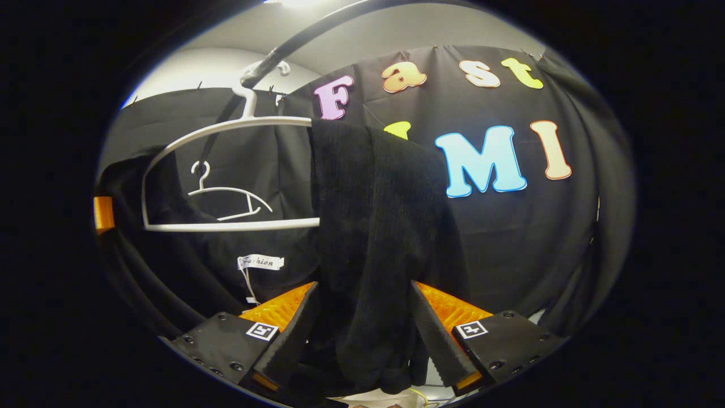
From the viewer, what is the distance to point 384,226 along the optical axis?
0.135m

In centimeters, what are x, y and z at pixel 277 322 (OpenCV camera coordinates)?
(-5.0, 7.4, 7.6)

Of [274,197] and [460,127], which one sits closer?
[460,127]

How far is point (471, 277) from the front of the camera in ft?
2.047

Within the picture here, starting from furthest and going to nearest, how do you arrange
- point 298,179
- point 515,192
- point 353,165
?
1. point 298,179
2. point 515,192
3. point 353,165

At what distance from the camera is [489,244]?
0.584 m

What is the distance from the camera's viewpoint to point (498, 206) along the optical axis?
558mm

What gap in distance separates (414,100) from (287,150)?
771 mm

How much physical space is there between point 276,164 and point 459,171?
100.7 centimetres

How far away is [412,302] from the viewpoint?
4.96 inches

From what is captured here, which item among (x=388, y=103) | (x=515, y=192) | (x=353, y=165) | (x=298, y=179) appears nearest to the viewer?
(x=353, y=165)

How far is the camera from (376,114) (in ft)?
2.490

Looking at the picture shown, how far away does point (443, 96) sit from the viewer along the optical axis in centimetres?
60.2

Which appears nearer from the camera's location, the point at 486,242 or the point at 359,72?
the point at 486,242

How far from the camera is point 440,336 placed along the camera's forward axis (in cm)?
6.4

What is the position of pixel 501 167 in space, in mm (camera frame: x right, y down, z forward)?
(531, -180, 535)

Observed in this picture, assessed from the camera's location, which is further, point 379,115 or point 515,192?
point 379,115

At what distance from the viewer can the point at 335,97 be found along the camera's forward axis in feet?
2.792

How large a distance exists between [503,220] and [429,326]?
26.97 inches

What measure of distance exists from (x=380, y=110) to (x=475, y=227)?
28.47 inches

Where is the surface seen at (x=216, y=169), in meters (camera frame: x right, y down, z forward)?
(-0.924, -0.275, 0.826)

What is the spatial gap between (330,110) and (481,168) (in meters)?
0.842

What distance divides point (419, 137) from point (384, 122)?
188mm
